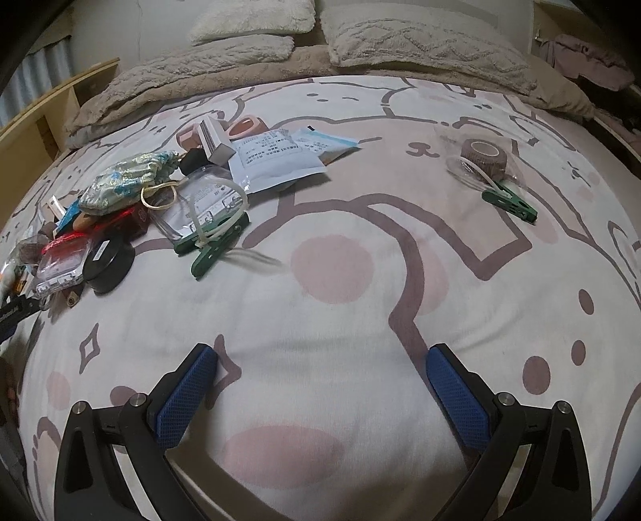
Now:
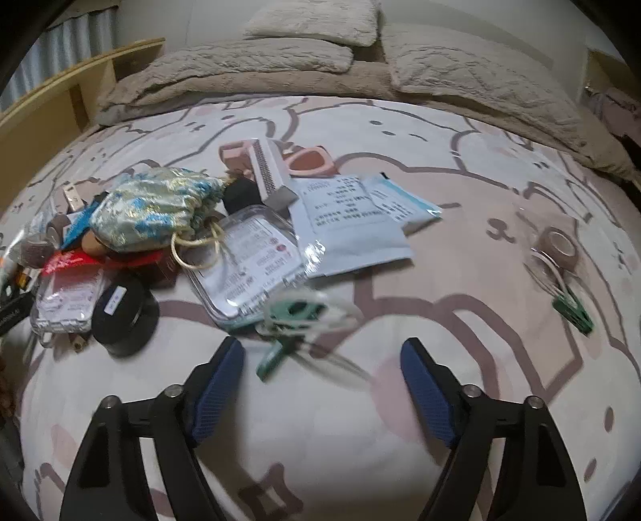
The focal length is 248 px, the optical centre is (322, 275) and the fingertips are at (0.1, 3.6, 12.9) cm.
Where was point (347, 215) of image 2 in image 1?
[269, 152]
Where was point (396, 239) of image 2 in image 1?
[310, 162]
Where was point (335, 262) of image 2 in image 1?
[259, 184]
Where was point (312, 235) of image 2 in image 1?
[243, 171]
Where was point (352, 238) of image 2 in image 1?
[272, 166]
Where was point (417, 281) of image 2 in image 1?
[334, 189]
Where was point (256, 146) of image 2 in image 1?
[202, 124]
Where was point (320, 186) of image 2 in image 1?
[251, 139]
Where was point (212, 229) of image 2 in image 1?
[171, 183]
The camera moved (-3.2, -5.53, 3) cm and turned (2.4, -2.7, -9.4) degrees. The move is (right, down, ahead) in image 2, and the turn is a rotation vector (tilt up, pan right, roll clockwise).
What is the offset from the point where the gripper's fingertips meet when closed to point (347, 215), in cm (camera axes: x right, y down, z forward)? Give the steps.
In image 1: (269, 152)
Lens distortion: too large to triangulate
Depth ≈ 14.7 cm
Right of the camera = (x - centre x) × depth / focal length = (347 - 322) × 14.7 / 248 = 1.5 cm
Down from the camera = (y - centre y) × depth / focal length = (215 - 275) × 14.7 / 248 = -3.6 cm
From the fingertips = (right, down, depth) - fingertips = (1.5, -3.6, 14.7) - (0.1, 3.6, 12.9) = (1.4, -7.2, 1.8) cm
Between the fingers? no
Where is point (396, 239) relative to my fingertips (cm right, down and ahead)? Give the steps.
In image 1: (310, 162)
Lens distortion: too large to triangulate
Depth ≈ 14.8 cm
Right of the camera ≈ 4.5 cm
Down from the camera ≈ -2.3 cm
From the fingertips = (right, down, depth) - fingertips = (4.5, -2.3, 14.8) - (0.1, 3.6, 12.9) = (4.4, -5.9, 1.9) cm
Between the fingers? no
